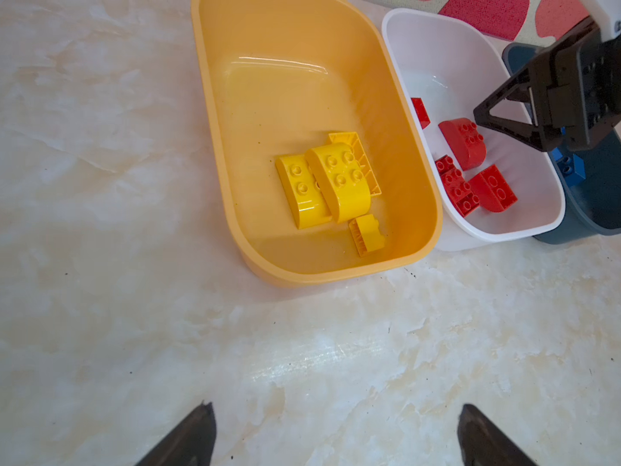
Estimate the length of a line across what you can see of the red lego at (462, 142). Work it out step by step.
Actual size ≈ 3.6 cm
Opposite edges: (451, 149), (479, 133)
Apparent size = √((479 - 451)² + (149 - 133)²) = 32 px
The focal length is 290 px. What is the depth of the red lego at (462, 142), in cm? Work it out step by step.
Distance = focal length × actual size / apparent size = 290 × 3.6 / 32 = 32.6 cm
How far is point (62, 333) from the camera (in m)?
0.18
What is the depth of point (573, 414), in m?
0.29
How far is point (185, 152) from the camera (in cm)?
24.3
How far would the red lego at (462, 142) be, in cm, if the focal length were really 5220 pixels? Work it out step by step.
Distance = focal length × actual size / apparent size = 5220 × 3.6 / 32 = 587.2 cm
